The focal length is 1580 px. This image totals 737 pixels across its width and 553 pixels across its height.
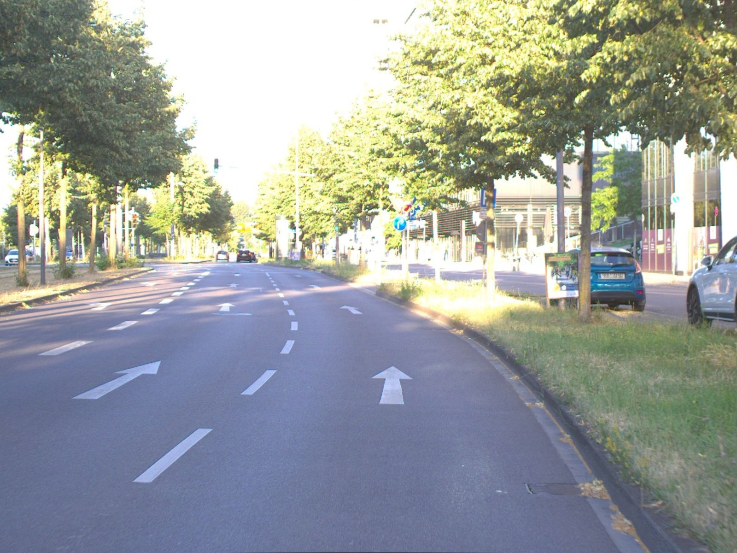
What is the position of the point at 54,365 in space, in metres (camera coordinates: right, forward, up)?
(-3.90, 19.56, -1.09)

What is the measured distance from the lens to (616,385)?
1516cm

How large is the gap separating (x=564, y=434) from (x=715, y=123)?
12.8ft

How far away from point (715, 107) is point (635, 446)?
549 cm

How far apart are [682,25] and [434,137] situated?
73.4 feet

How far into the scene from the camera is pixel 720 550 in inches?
297

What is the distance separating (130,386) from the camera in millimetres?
16854

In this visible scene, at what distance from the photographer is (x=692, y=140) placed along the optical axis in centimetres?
1627

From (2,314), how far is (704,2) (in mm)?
18583

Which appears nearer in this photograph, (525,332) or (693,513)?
(693,513)

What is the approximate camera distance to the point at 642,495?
9.47 metres

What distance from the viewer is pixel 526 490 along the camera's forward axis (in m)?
10.4

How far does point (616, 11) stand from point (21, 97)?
21.3 metres

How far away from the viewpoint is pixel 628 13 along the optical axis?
48.6 feet

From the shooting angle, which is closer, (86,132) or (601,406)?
(601,406)

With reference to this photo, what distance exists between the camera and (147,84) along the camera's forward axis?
5322cm

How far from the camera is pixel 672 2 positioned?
15.2m

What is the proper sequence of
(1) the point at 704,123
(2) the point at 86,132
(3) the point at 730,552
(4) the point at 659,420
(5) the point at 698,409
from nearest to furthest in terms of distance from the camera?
1. (3) the point at 730,552
2. (4) the point at 659,420
3. (5) the point at 698,409
4. (1) the point at 704,123
5. (2) the point at 86,132

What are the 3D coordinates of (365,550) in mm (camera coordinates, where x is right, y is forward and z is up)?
(-17, 8275, -1422)

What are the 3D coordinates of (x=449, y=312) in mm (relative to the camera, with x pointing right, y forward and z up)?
(1724, 33754, -772)

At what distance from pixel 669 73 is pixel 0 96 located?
73.8ft

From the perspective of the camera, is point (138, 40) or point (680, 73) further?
point (138, 40)

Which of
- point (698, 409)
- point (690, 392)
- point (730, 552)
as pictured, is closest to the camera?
point (730, 552)
